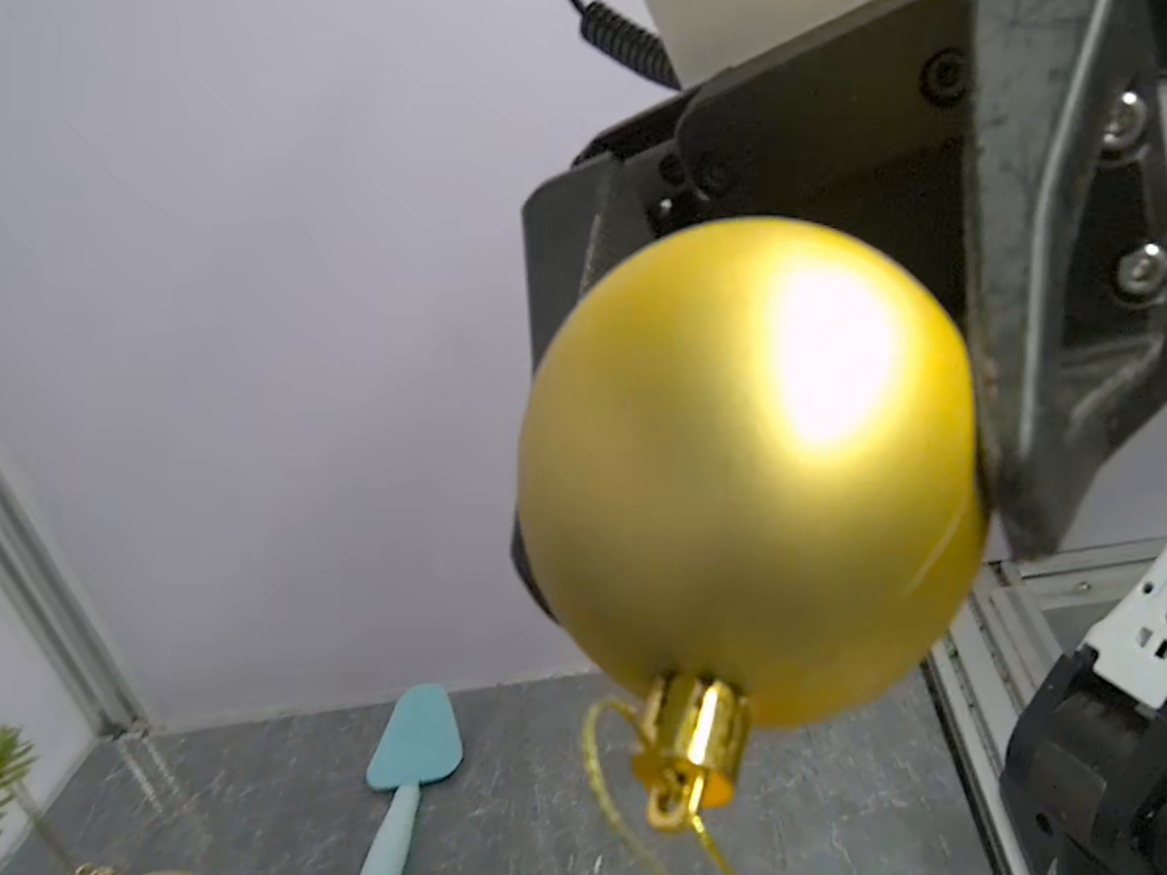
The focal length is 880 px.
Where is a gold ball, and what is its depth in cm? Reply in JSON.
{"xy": [749, 439], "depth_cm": 8.7}
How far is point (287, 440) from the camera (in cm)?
69.2
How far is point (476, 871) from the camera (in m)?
0.59
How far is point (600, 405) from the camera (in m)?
0.09
